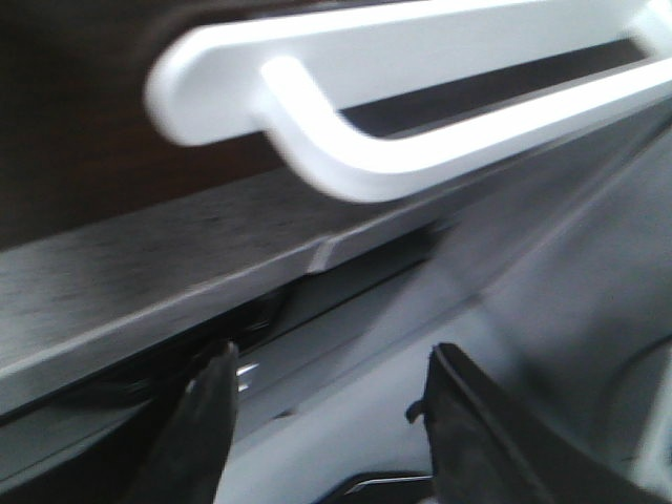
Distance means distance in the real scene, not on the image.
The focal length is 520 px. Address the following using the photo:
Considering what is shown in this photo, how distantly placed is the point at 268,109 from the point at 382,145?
2.2 centimetres

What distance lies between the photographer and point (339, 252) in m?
0.297

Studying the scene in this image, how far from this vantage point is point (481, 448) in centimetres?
8.2

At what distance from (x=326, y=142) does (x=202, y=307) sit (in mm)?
187

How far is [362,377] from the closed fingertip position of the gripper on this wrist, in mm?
1027

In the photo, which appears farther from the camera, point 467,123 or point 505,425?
point 467,123

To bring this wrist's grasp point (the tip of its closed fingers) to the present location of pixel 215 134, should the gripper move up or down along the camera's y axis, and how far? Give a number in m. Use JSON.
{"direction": "up", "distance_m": 0.052}

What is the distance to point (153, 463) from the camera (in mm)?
68

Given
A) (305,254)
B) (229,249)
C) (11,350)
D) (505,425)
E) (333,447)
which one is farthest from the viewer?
(333,447)

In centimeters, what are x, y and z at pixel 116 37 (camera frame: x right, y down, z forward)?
(-3.3, -2.9, 7.9)

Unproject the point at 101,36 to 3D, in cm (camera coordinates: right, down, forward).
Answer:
(-3.5, -2.9, 7.7)

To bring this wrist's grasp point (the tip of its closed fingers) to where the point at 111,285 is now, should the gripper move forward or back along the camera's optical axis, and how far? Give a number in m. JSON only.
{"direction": "forward", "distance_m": 0.114}

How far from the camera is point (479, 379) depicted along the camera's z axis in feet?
0.310

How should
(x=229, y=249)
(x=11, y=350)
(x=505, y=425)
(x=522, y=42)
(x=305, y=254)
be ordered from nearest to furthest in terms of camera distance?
(x=505, y=425) → (x=522, y=42) → (x=11, y=350) → (x=229, y=249) → (x=305, y=254)

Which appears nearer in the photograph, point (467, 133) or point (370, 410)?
point (467, 133)

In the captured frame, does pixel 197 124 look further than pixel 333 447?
No

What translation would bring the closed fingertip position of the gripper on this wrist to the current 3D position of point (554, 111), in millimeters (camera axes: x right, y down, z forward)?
(54, -62, 12)

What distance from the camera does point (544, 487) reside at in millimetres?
65

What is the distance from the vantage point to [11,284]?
21.8cm

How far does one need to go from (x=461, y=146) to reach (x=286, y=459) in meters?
0.979

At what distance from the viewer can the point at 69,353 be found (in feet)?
0.708

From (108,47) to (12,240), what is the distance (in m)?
0.053

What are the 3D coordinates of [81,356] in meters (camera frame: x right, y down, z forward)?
(-0.110, 0.054, 0.224)

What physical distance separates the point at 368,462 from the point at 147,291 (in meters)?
0.906

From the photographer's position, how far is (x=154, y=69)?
0.087 meters

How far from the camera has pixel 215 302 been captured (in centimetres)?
26.3
